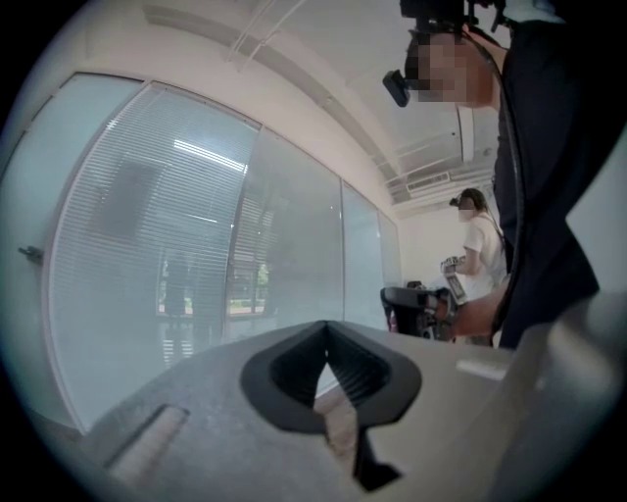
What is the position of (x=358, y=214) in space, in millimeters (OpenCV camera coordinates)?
(516, -437, 1824)

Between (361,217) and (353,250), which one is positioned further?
(361,217)

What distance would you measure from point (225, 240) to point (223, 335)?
0.531m

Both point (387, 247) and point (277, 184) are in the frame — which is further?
point (387, 247)

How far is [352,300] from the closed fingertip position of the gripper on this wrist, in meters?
1.481

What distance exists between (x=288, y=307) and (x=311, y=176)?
115.3 cm

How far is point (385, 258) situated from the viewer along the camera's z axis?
224.5 centimetres

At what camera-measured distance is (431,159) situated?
2194 millimetres

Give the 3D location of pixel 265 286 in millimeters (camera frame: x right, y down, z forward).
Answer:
(-322, 240, 884)

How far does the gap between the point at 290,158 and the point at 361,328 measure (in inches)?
55.50

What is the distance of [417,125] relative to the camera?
1.682 meters

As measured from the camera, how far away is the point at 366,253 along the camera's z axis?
1823 mm

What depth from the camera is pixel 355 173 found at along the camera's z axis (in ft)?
6.498

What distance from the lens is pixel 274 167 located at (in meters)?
1.058

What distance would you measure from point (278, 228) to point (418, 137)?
2.785 metres

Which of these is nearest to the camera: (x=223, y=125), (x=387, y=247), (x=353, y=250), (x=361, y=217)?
(x=223, y=125)

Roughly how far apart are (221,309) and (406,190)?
379.4 cm

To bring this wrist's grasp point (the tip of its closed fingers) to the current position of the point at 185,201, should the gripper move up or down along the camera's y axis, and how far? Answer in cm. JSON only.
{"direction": "up", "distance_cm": 30.7}

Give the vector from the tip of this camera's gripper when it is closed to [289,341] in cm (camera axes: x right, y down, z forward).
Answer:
(-2.4, 0.0, -3.5)

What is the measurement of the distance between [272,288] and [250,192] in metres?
0.648

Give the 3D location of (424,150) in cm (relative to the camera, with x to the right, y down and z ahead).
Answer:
(196.1, -179.8, 206.9)

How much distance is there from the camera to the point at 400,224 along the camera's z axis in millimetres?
3126

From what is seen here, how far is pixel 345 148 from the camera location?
1925mm

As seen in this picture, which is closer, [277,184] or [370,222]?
[277,184]

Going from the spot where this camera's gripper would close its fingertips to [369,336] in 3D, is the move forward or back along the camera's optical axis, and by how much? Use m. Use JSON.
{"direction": "back", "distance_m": 0.031}

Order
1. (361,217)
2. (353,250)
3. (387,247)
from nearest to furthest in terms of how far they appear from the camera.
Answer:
(353,250) → (361,217) → (387,247)

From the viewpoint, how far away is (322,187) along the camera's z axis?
1418 millimetres
